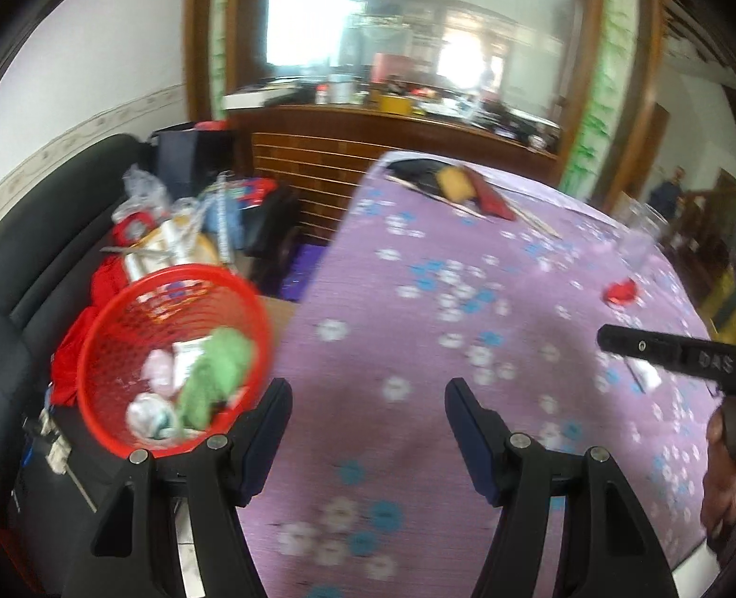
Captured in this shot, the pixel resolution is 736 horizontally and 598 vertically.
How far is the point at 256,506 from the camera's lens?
0.508 ft

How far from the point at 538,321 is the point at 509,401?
4.99 inches

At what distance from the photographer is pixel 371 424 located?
0.703 feet

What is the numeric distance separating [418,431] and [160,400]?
253 mm

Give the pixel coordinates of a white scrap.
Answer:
[648, 377]

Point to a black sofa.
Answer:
(41, 256)

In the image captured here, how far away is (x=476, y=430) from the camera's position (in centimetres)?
7.6

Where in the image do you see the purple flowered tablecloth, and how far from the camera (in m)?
[419, 323], 0.292 m

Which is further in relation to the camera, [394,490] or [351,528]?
[394,490]

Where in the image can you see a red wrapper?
(619,292)

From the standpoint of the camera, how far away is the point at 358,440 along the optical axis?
0.203 meters

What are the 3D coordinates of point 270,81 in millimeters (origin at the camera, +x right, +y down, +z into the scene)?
(-386, -862, 863)

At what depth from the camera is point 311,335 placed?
0.267 m

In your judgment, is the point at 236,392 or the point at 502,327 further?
the point at 502,327

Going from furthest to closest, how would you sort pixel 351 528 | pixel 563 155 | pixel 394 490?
pixel 563 155, pixel 394 490, pixel 351 528

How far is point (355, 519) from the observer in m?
0.158

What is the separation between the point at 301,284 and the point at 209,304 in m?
0.724

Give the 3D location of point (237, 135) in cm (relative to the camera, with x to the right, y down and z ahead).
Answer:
(-52.9, -66.4, 95.5)

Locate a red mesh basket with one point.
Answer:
(107,332)

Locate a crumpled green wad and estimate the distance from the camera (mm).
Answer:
(216, 374), 239 mm

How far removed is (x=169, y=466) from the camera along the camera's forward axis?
5.9cm

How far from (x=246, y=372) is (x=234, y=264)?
577 millimetres

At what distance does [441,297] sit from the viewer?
1.056ft
